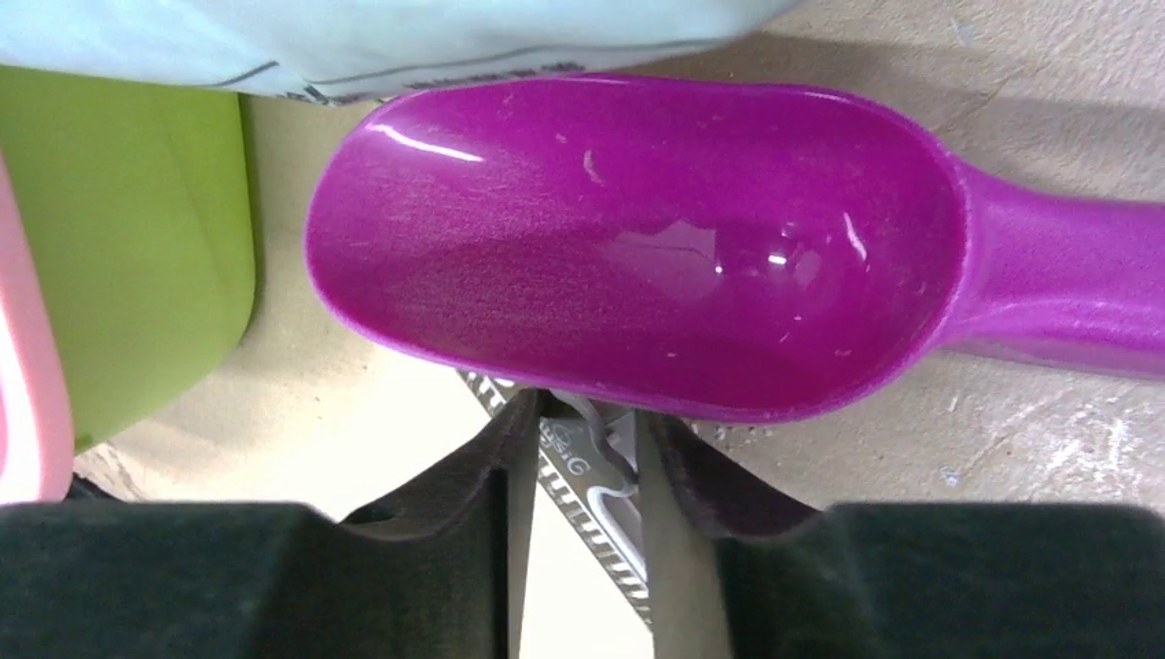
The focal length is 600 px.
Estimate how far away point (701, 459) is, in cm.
9.7
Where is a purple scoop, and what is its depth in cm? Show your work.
Location: (686, 247)
Edge pixels: (728, 421), (748, 85)
Size in pixels = √((748 - 728)² + (421 - 85)²) = 337 px
Physical size ≈ 5.7 cm
Depth = focal length × physical size / size in pixels = 600 × 5.7 / 337 = 10.1 cm
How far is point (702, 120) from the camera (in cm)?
10.5
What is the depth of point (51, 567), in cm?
3.2
